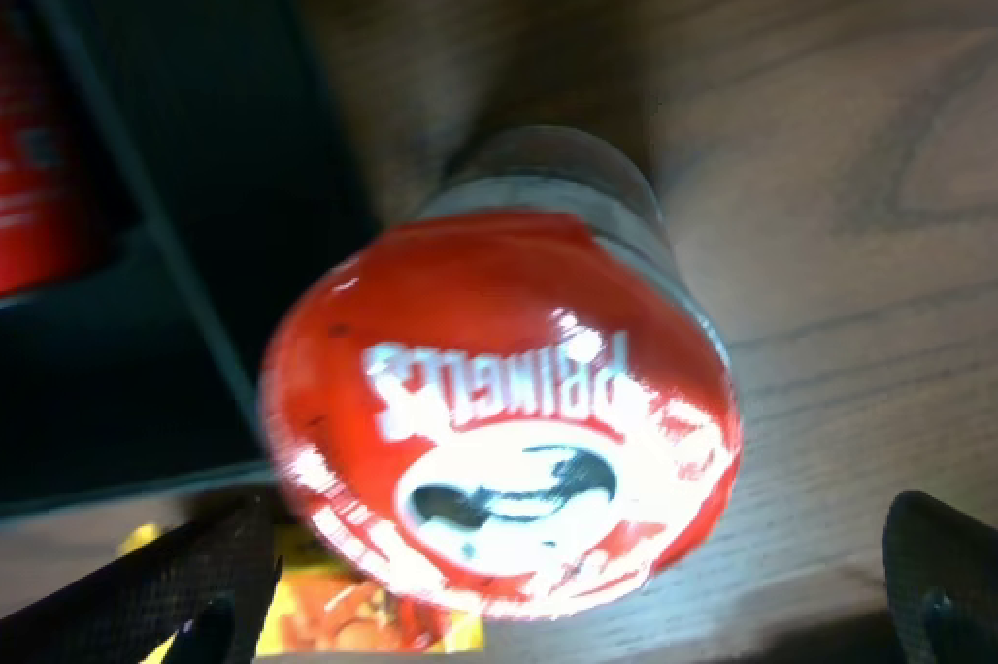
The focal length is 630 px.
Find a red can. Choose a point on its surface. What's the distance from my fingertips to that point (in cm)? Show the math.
Where the fingertips would meet: pixel (569, 543), depth: about 9.5 cm
Red can: pixel (501, 418), depth: about 8.2 cm
Forward = object depth - fingertip depth = 8.2 - 9.5 = -1.3 cm
Right of the fingertips: about -0.9 cm
Down from the fingertips: about -2.1 cm
Total distance = sqrt(forward^2 + right^2 + down^2) = sqrt((-1.3)^2 + (-0.9)^2 + (-2.1)^2) = 2.6 cm
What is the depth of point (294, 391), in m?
0.09
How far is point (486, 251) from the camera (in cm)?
8.3
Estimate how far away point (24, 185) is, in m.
0.14
